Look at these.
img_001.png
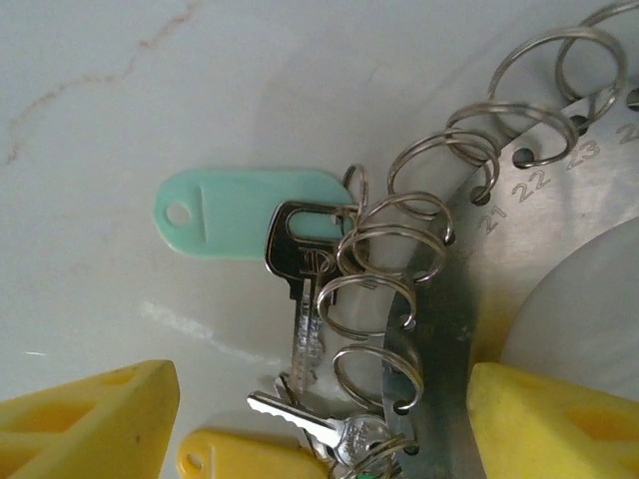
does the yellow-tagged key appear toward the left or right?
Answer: left
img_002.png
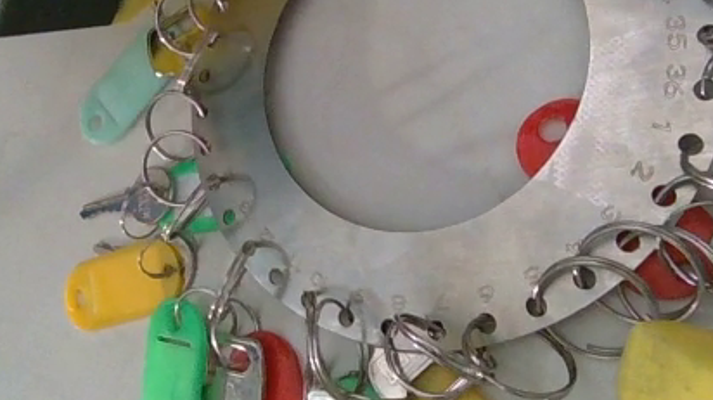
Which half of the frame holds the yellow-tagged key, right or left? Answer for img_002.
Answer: left
